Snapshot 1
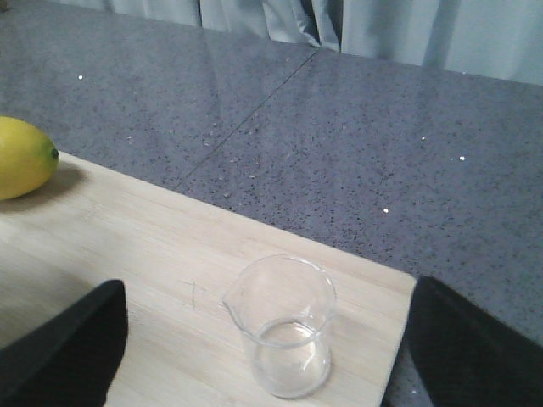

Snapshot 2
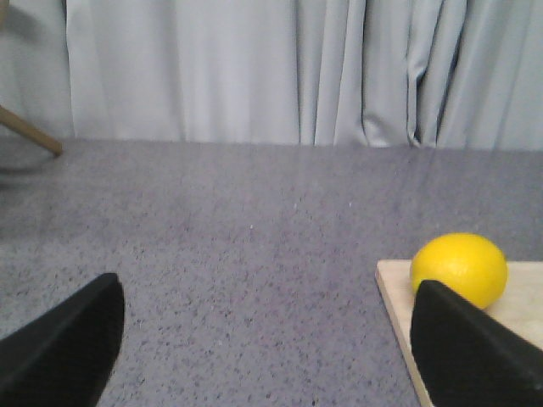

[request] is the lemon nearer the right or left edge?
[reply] right
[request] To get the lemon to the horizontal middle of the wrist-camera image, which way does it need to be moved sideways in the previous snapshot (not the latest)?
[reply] right
